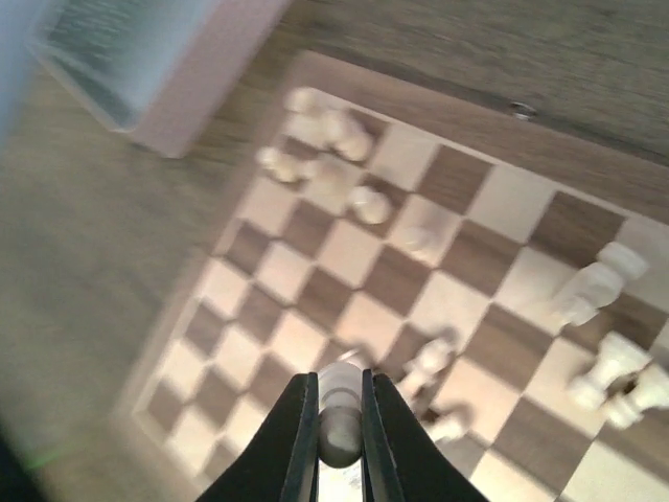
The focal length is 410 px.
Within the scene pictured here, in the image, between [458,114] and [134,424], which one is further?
[134,424]

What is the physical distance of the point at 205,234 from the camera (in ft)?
0.885

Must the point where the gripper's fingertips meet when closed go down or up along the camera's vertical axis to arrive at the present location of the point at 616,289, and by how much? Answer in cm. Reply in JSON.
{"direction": "up", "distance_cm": 1.9}

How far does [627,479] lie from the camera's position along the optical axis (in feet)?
0.527

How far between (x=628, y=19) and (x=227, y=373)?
29.4 cm

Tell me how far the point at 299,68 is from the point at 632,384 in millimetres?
242

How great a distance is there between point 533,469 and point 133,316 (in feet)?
0.945

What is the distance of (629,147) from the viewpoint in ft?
0.657

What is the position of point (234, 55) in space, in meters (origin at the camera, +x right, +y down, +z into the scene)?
(-0.073, -0.146, 0.303)

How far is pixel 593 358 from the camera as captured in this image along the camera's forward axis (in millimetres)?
172

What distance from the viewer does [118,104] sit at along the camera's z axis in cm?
37.7

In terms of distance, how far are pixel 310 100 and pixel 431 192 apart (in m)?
0.080

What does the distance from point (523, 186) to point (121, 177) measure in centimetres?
31.8

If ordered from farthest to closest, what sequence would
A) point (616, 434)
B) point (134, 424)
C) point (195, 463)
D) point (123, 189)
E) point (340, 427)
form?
1. point (123, 189)
2. point (134, 424)
3. point (195, 463)
4. point (616, 434)
5. point (340, 427)

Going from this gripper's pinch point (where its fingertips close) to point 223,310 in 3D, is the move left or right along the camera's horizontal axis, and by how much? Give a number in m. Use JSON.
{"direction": "left", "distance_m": 0.070}

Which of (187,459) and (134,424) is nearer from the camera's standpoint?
(187,459)

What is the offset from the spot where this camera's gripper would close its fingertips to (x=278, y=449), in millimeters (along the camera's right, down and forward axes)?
(-10, -5, -34)

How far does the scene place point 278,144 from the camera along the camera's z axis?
0.257m

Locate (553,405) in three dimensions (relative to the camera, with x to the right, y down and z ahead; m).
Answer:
(0.096, 0.067, 0.175)

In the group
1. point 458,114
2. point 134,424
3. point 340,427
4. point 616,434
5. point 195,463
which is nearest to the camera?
point 340,427

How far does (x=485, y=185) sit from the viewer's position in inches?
7.95

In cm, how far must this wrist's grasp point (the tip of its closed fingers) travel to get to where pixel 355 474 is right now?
13.5

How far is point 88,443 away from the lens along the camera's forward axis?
32.0 centimetres

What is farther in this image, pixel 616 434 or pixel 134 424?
pixel 134 424

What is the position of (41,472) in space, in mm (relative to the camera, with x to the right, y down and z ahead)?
(-243, 184, 337)

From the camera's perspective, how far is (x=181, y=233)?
31.3 cm

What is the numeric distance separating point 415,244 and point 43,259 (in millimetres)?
364
